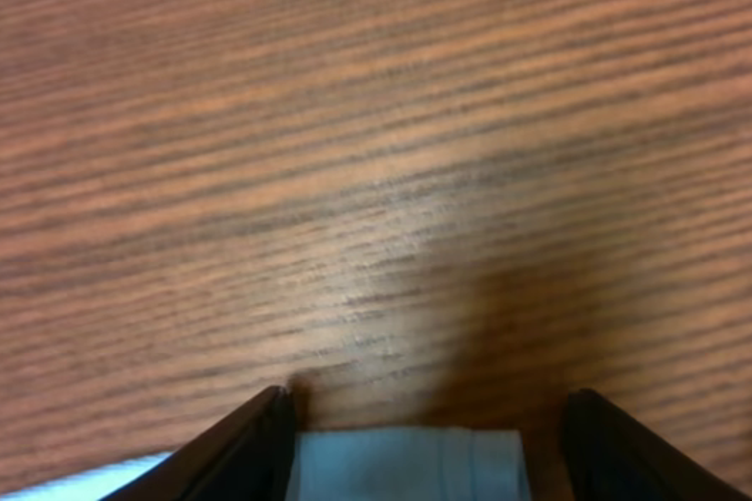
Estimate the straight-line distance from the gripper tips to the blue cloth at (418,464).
The separation between the fingertips and the blue cloth at (418,464) measures 12 millimetres.

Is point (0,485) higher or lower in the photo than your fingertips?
In the photo, point (0,485) appears lower than the fingertips.

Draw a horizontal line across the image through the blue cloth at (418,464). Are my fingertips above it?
Yes.

